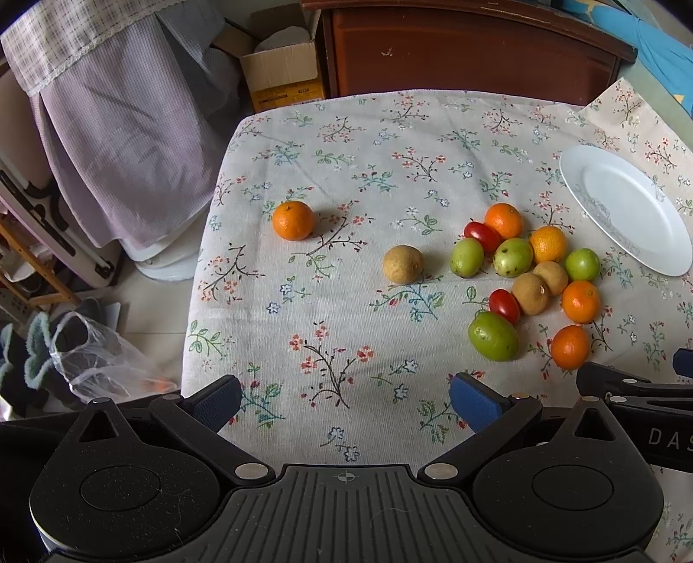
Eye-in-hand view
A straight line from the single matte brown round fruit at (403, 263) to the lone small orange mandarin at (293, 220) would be 0.091 meters long.
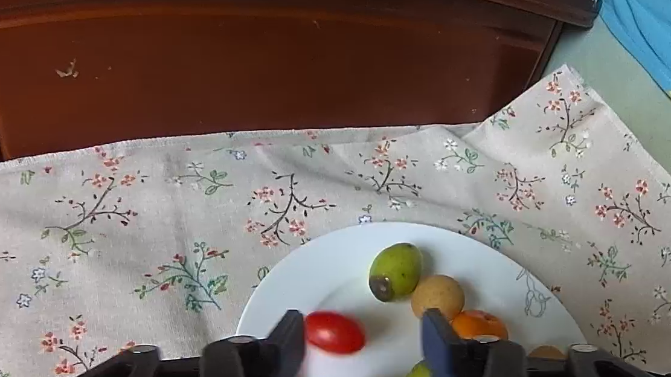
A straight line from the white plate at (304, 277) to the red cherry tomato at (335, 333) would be 0.040 meters long.
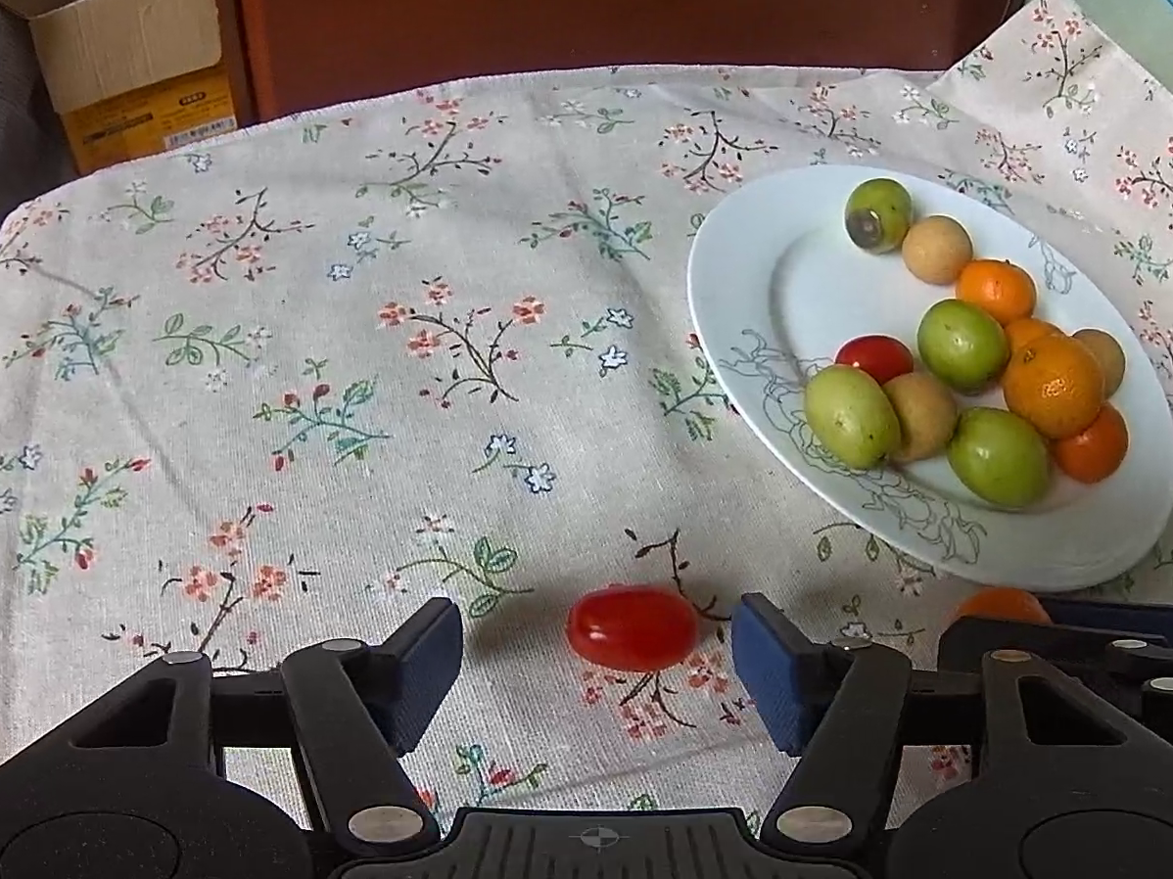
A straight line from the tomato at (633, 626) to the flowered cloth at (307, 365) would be 0.133 meters long.
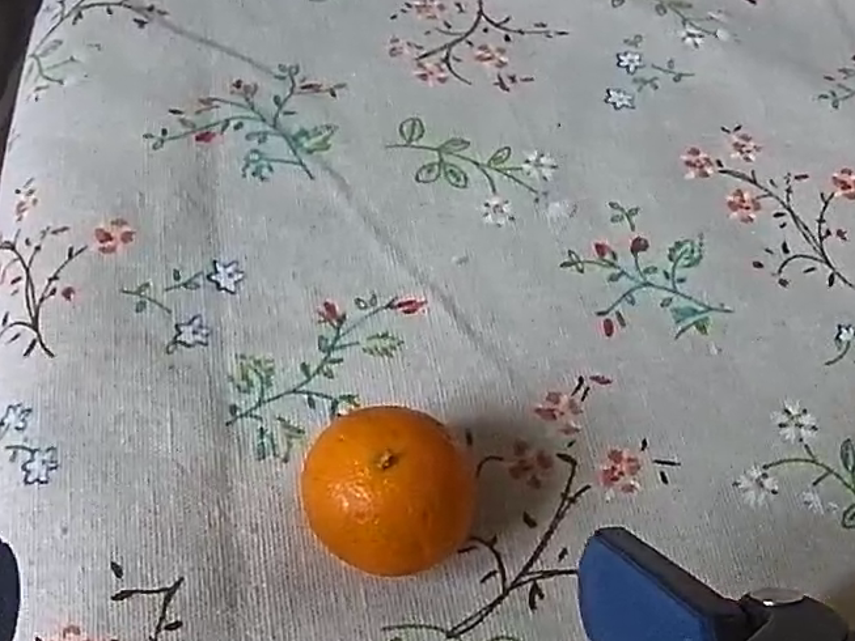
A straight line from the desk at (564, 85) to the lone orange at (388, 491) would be 0.154 meters long.
